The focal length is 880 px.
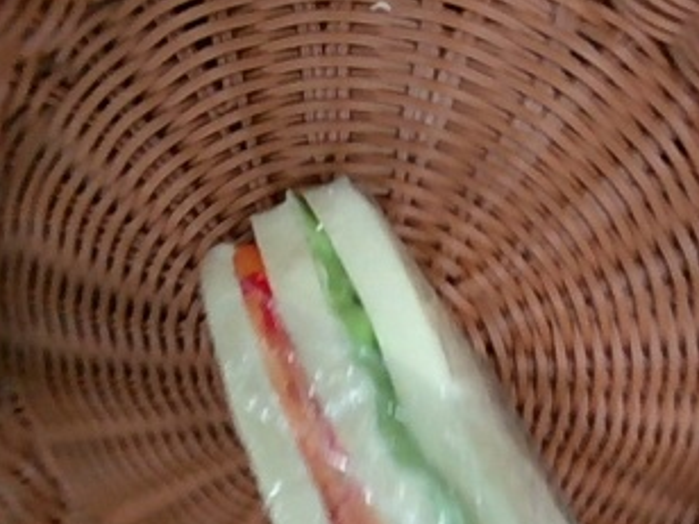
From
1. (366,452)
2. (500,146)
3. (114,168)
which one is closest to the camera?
(366,452)

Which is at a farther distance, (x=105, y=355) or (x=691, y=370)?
(x=105, y=355)

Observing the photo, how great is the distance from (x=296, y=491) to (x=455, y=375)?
43mm

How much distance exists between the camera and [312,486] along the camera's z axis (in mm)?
185

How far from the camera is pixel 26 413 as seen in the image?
0.268 meters

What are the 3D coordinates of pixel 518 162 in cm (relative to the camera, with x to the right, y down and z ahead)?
(4.2, -2.4, 21.7)

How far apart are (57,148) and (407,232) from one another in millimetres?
93

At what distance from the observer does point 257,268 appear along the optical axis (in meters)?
0.209

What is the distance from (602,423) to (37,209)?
0.533 ft

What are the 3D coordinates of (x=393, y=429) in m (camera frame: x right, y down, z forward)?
(0.010, 0.036, 0.186)

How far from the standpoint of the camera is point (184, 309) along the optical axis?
0.245 meters

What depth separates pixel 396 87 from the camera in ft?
0.719

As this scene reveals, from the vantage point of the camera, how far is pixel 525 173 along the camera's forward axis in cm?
21.7

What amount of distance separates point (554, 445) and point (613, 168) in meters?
0.077

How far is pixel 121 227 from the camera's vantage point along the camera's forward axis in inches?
9.54

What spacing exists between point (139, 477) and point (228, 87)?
120 mm

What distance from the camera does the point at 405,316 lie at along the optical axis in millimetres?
197

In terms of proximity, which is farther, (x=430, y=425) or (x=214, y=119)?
(x=214, y=119)

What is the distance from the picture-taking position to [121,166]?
0.778ft

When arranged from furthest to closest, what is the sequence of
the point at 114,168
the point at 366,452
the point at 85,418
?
the point at 85,418 > the point at 114,168 > the point at 366,452

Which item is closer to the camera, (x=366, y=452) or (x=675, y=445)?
(x=366, y=452)

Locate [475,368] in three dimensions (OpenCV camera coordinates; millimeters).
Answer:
(30, 25, 204)

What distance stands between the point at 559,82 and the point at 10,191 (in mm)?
146
